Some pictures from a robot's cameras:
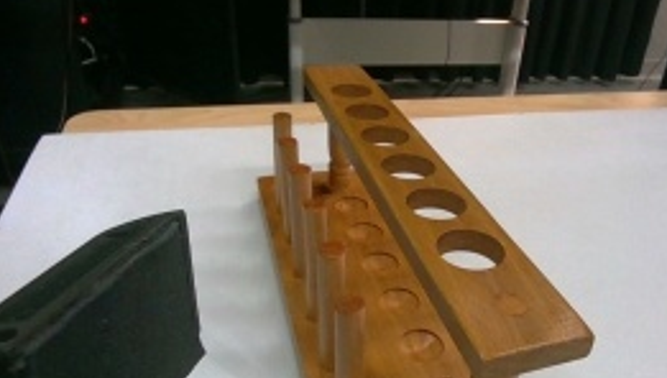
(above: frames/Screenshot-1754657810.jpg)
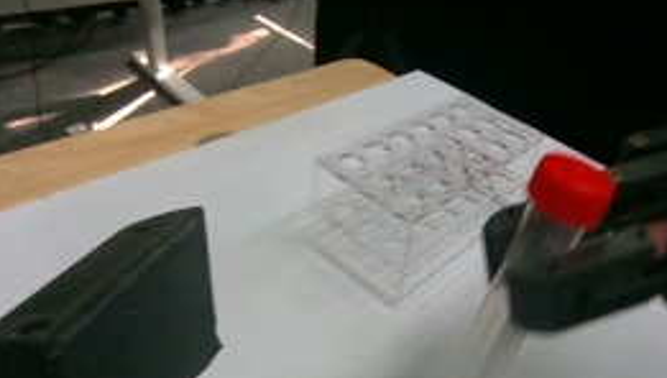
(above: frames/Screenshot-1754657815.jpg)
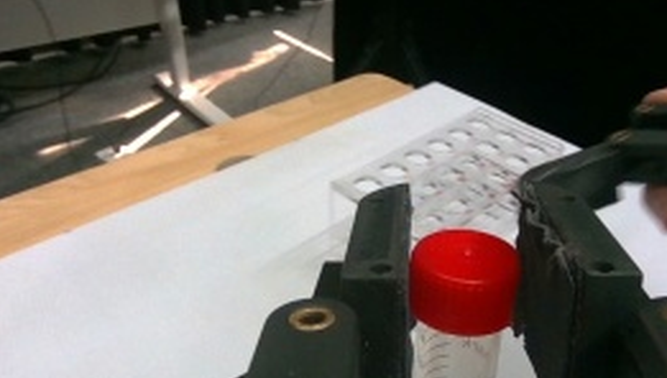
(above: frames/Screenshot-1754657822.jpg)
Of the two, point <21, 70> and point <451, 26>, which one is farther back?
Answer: Point <21, 70>.
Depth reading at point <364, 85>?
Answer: Roughly 0.664 meters.
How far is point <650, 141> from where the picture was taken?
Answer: Roughly 0.191 meters.
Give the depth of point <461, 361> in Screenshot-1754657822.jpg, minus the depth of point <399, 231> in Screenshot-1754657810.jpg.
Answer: -0.095 meters.
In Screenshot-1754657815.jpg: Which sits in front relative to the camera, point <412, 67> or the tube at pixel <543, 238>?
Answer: The tube at pixel <543, 238>.
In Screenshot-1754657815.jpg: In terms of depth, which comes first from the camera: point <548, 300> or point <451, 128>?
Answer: Point <548, 300>.
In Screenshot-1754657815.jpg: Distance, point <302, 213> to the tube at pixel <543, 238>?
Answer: Roughly 0.288 meters.
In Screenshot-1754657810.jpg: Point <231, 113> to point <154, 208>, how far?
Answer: Roughly 0.204 meters.
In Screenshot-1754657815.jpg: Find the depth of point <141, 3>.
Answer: Roughly 1.743 meters.
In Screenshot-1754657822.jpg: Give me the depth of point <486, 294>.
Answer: Roughly 0.090 meters.
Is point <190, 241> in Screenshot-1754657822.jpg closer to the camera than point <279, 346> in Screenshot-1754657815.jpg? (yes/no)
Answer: No.
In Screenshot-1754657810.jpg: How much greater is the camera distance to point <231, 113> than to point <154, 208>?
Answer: Roughly 0.186 meters.
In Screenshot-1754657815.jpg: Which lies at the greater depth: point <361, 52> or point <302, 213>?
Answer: Point <361, 52>.
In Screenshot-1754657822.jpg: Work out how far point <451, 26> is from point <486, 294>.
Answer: Roughly 1.360 meters.
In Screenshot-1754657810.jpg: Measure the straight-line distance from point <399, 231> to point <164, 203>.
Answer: Roughly 0.215 meters.
